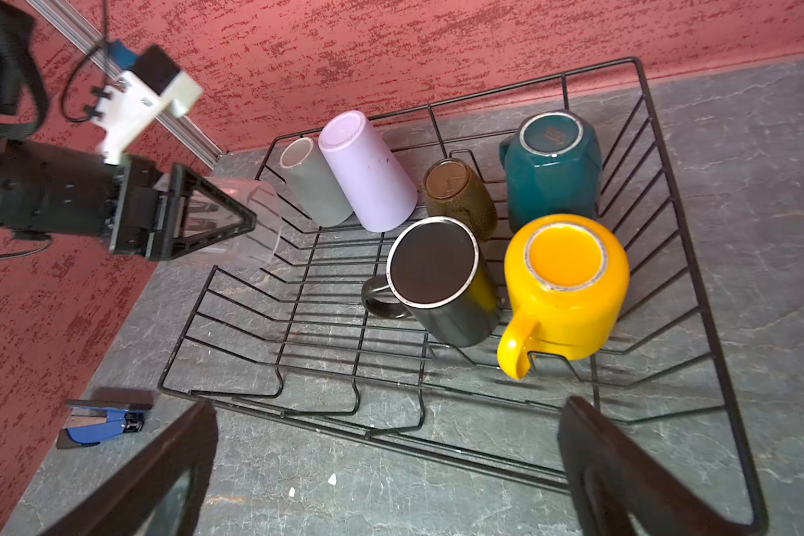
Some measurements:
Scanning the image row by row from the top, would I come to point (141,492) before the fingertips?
no
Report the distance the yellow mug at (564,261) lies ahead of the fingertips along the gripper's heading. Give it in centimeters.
14.2 cm
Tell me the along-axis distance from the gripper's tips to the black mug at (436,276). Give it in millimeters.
170 mm
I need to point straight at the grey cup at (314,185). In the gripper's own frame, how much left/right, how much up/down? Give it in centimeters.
8.4 cm to the left / 8.1 cm down
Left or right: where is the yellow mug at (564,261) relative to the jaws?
right
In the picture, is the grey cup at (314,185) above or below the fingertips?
above
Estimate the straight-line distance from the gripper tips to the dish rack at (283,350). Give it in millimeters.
403 mm
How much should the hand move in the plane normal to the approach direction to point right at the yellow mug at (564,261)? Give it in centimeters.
12.9 cm to the right / 4.7 cm down
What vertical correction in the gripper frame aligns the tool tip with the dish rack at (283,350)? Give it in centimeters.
26.3 cm down
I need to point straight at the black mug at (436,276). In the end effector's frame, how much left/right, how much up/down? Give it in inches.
1.8 in to the right / 3.0 in down
